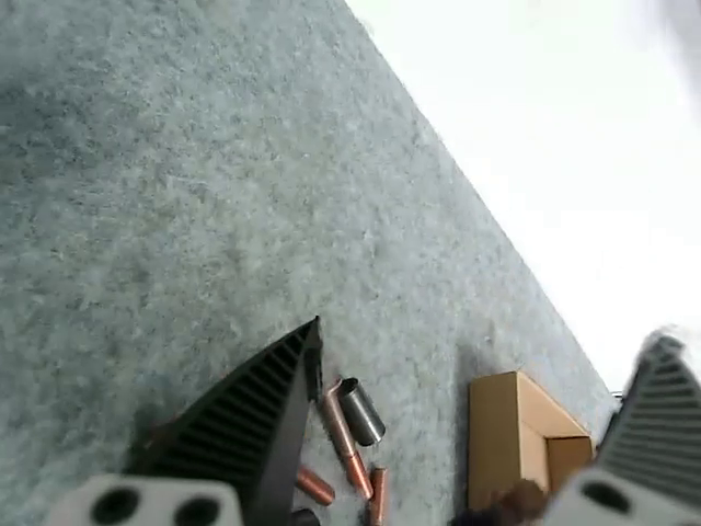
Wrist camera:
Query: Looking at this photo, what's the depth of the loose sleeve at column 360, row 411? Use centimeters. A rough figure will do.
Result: 26 cm
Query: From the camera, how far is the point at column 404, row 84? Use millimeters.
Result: 448 mm
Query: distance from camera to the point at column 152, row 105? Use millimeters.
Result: 230 mm
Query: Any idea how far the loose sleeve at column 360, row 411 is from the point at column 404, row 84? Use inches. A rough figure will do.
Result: 12 in
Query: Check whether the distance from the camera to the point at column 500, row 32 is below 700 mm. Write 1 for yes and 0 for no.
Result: 1
